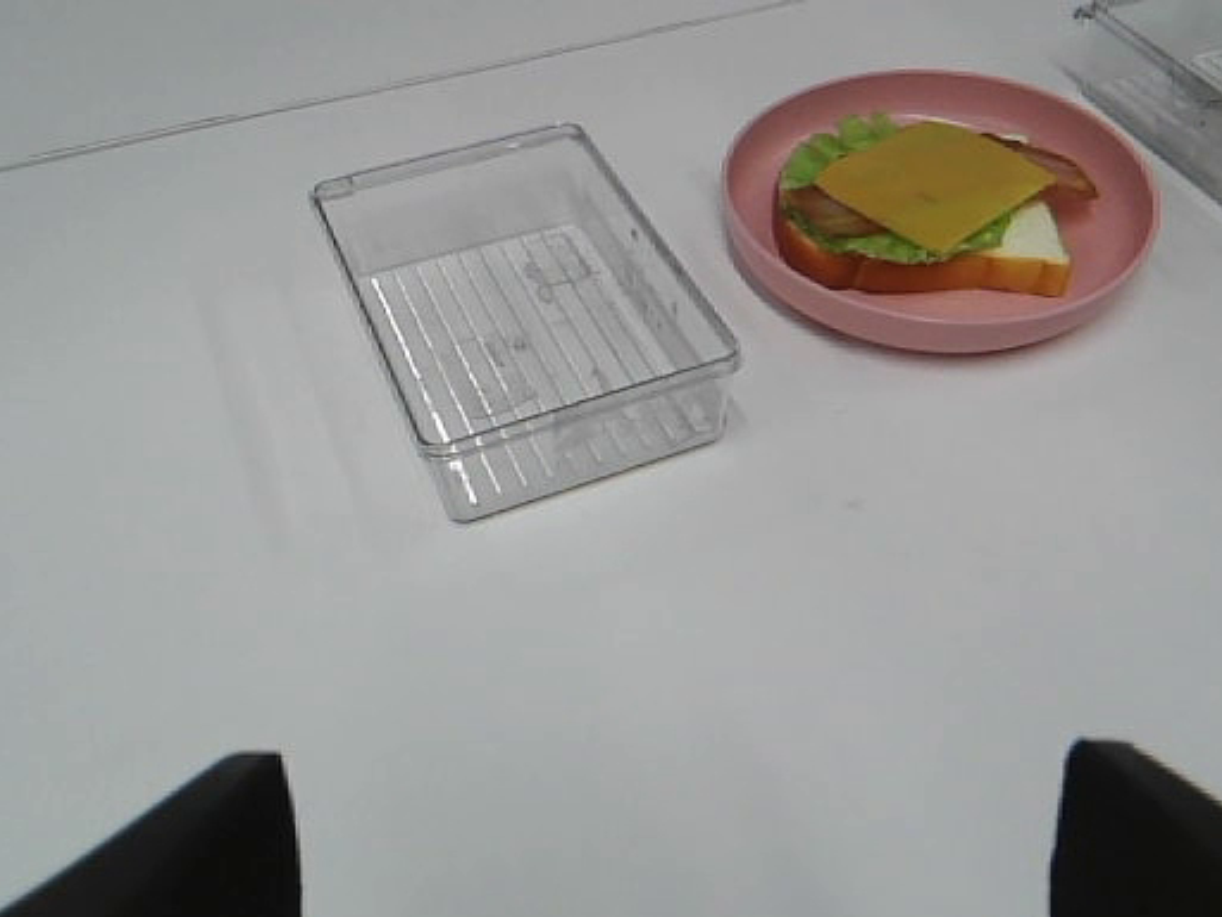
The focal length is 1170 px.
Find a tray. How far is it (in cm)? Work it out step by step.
Location: (522, 308)
Opposite edges: (387, 369), (666, 248)
Span in pixels = sqrt((666 - 387)**2 + (369 - 248)**2) = 304 px
Physical span ~ 13.7 cm
Distance = focal length * physical span / span in pixels = 1170 * 13.7 / 304 = 52.7 cm
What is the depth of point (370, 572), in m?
0.46
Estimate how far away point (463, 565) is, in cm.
45.8
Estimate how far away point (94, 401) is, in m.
0.52
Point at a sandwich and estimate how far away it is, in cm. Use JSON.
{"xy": [925, 203], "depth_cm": 55.7}
